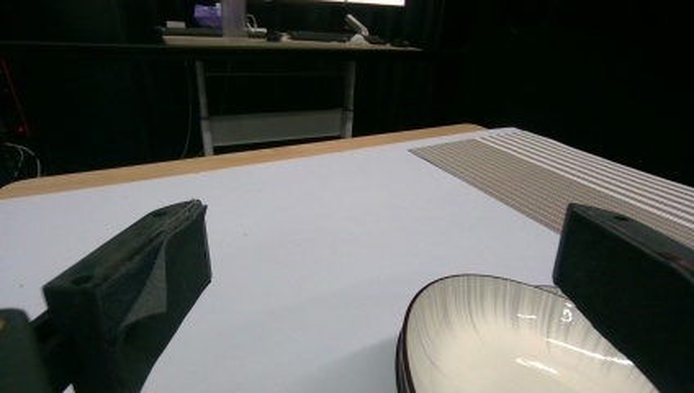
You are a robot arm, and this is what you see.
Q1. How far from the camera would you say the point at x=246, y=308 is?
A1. The depth of the point at x=246, y=308 is 24.9 cm.

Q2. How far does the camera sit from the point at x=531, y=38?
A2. The distance from the camera to the point at x=531, y=38 comes out to 99.9 cm.

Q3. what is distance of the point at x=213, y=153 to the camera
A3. As far as I can tell, the point at x=213, y=153 is 170.1 cm from the camera.

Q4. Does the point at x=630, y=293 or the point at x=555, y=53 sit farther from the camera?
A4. Between the point at x=630, y=293 and the point at x=555, y=53, the greater distance from the camera belongs to the point at x=555, y=53.

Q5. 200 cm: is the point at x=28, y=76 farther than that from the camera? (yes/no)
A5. No

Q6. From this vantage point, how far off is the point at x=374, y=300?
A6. As far as I can tell, the point at x=374, y=300 is 26.4 cm from the camera.

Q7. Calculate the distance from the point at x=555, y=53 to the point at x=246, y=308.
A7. The vector from the point at x=555, y=53 to the point at x=246, y=308 has a length of 102.7 cm.

